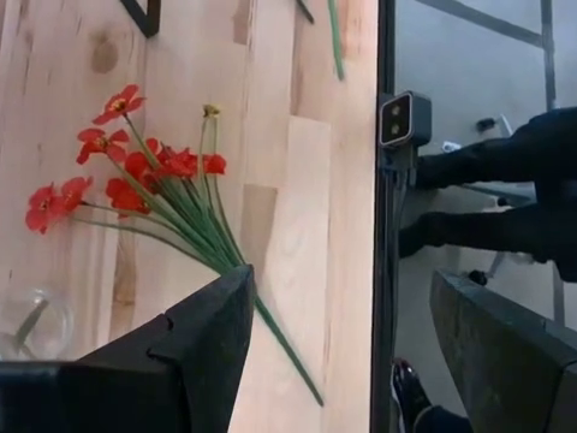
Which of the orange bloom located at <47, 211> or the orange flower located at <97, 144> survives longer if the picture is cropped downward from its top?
the orange bloom
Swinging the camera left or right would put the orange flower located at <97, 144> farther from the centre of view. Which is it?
right
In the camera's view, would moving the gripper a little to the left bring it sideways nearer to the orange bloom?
yes
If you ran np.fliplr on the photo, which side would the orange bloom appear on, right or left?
right
